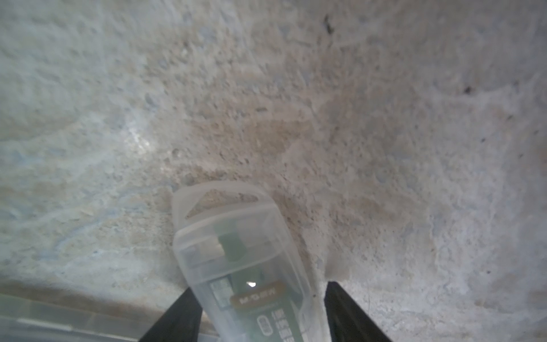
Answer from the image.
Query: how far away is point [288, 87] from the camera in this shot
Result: 0.062 meters
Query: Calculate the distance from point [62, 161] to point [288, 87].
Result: 0.078 meters
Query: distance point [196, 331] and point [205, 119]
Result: 0.083 meters
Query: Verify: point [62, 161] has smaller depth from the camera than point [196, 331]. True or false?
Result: true
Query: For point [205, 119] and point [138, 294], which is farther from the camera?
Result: point [138, 294]
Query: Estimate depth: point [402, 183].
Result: 0.081 meters
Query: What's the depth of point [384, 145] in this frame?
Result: 0.073 meters
